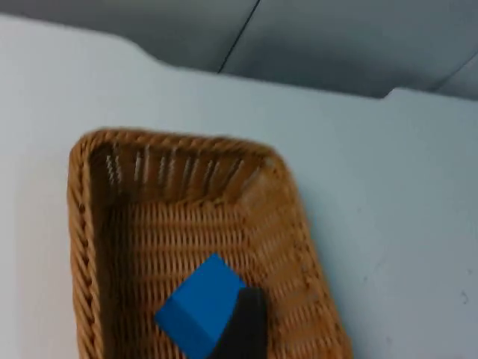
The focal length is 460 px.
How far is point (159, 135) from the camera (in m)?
0.39
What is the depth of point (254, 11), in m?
0.58
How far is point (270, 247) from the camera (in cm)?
43.3
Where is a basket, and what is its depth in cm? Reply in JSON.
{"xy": [160, 201], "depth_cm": 43.1}
